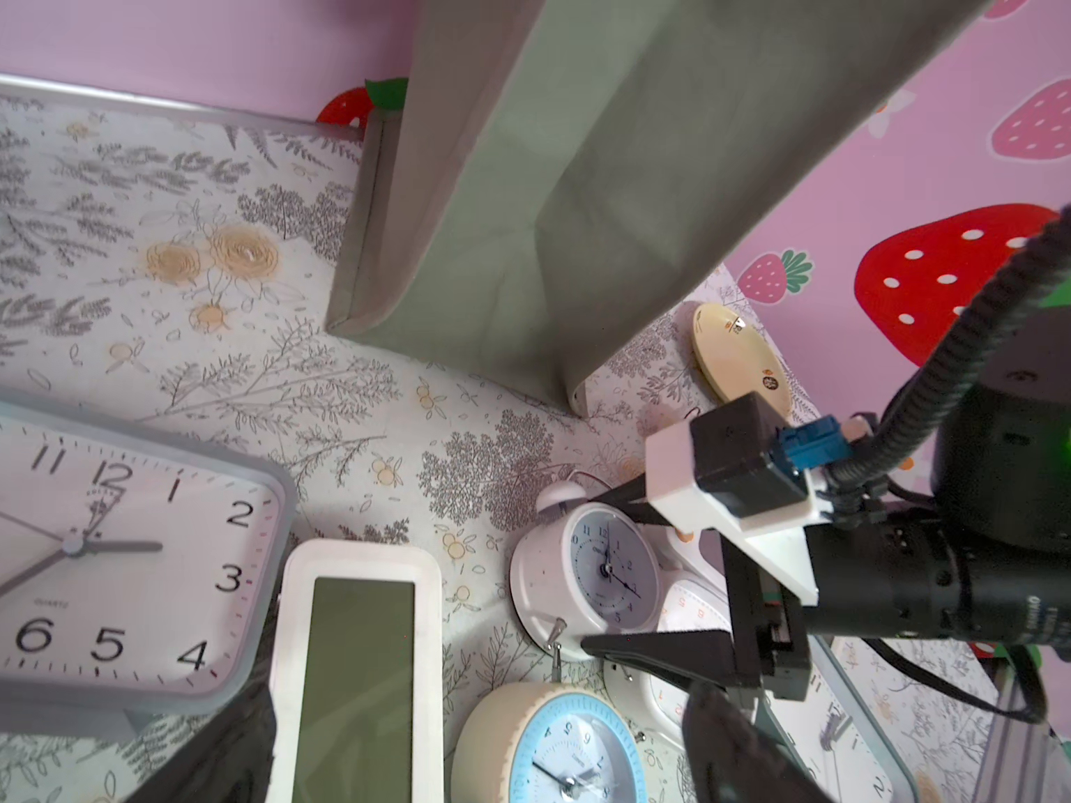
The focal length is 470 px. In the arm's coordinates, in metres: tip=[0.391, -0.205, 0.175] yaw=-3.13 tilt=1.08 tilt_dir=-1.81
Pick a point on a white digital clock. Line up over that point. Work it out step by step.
White digital clock: at (353, 689)
Going straight down, the gripper lands at: (360, 719)
Error right in the picture ≈ -0.005 m
Error up in the picture ≈ 0.009 m
Picture right, in the arm's axes = (cos(yaw), sin(yaw)) = (cos(-3.13), sin(-3.13)) = (-1.000, -0.012)
Picture up, in the arm's axes = (-sin(yaw), cos(yaw)) = (0.012, -1.000)
Move = error right × picture right + error up × picture up = -0.005 × (-1.000, -0.012) + 0.009 × (0.012, -1.000) = (0.005, -0.009) m
Goal = tip + move = (0.391, -0.205) + (0.005, -0.009) = (0.396, -0.214) m
Length of the move = √(0.005² + (-0.009)²) = 0.010 m
Already lined up (within 0.02 m)? 0.010 < 0.02, so yes
